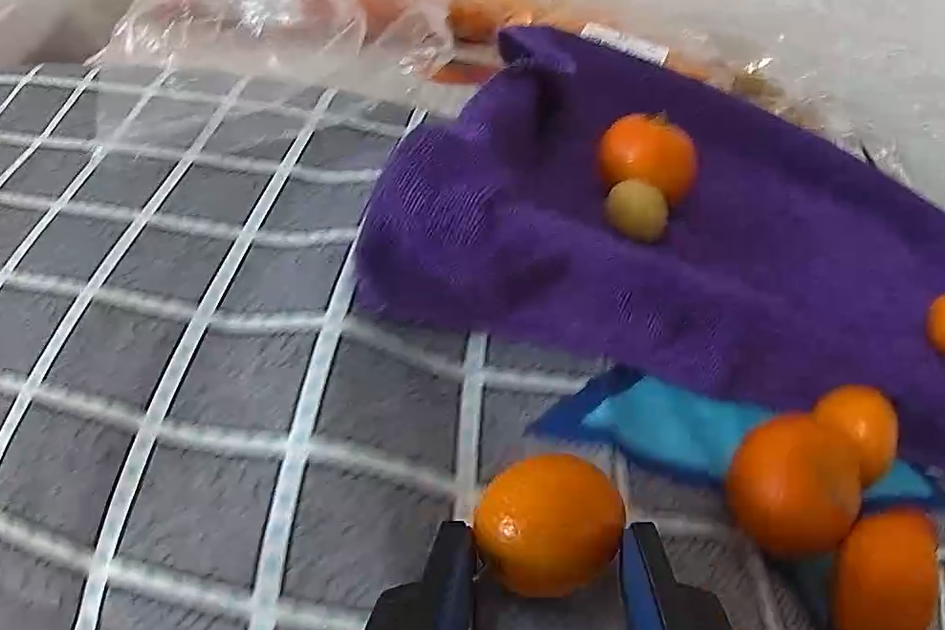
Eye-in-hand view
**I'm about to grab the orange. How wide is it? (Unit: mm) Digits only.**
29

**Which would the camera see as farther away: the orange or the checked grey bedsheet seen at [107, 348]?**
checked grey bedsheet

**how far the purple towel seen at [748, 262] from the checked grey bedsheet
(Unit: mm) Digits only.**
241

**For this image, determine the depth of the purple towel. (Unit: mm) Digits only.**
241

